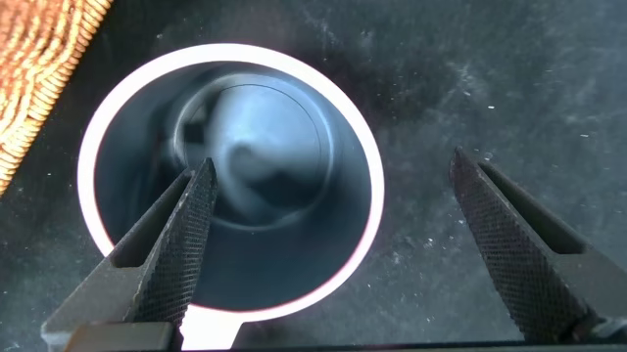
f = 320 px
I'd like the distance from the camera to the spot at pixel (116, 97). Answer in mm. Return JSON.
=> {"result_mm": 78}
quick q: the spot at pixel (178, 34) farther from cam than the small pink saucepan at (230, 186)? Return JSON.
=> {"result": false}
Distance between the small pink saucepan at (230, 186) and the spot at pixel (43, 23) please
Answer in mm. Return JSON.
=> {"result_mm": 85}
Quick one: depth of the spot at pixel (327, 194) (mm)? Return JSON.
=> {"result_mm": 136}
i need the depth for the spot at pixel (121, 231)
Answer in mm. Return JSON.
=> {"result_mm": 99}
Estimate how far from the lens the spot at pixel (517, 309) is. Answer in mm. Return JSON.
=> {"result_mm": 81}
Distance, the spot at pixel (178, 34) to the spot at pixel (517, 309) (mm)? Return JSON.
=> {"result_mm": 138}
